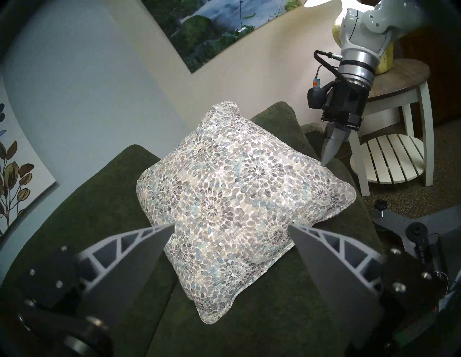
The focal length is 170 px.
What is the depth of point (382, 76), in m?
0.653
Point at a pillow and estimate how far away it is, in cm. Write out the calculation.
Position in the image: (232, 186)
Endpoints: (166, 255), (290, 147)
Size in pixels = √((290 − 166)² + (255 − 147)²) = 164 px
Actual size ≈ 36.2 cm
Depth = focal length × actual size ÷ size in pixels = 170 × 36.2 ÷ 164 = 37.5 cm
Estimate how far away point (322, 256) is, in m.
0.078
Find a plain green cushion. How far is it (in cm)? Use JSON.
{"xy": [103, 208], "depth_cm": 50.7}
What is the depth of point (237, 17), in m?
1.081
